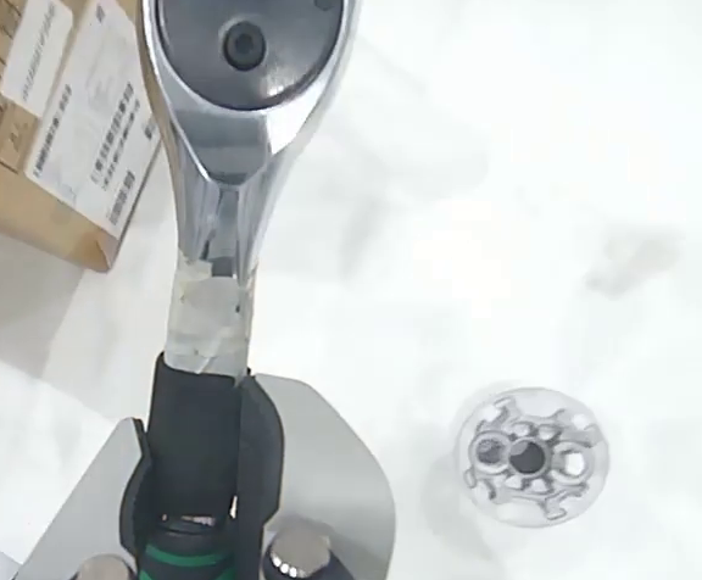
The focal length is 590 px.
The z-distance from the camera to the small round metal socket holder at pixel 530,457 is 10.4 inches.
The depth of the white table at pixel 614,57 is 13.7 inches.
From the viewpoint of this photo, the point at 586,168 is 13.3 inches away.
